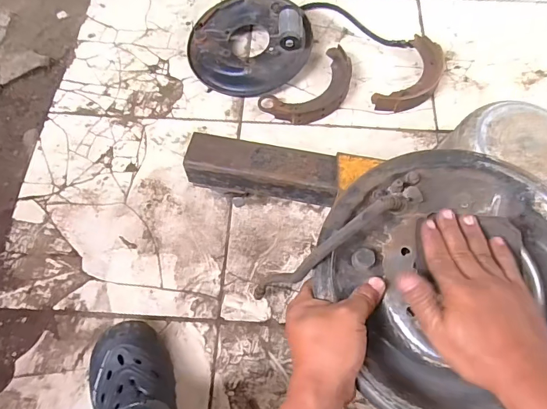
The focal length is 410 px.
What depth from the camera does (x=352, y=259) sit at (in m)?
0.40

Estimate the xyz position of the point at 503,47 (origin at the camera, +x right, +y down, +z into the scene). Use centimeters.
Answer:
(51.9, -35.4, 92.0)

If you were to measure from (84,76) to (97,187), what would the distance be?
275 millimetres

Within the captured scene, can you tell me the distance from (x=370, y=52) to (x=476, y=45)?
0.24 m

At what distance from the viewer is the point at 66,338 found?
2.158 feet

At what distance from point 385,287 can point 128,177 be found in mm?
568

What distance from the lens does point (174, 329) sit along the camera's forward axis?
26.17 inches

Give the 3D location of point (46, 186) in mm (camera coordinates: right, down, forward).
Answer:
(-430, -35, 773)

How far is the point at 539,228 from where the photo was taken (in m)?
0.41

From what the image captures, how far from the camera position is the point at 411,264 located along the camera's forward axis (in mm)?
393

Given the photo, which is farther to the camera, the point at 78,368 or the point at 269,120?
the point at 269,120

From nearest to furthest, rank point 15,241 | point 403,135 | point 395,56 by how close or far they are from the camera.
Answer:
point 15,241 < point 403,135 < point 395,56

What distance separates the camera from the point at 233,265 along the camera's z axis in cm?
71.2

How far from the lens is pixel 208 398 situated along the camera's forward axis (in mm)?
621

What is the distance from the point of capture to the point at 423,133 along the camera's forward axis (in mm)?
825

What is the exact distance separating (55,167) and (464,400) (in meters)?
0.77

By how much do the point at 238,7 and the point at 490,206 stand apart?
0.71 meters

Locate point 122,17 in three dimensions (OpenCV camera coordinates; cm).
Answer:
(-34.8, -43.2, 93.8)

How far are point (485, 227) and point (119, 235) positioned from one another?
1.936ft

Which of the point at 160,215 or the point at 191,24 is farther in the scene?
the point at 191,24

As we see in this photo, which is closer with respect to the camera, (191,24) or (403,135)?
(403,135)

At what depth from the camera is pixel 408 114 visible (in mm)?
845

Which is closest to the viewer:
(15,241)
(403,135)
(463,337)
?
(463,337)
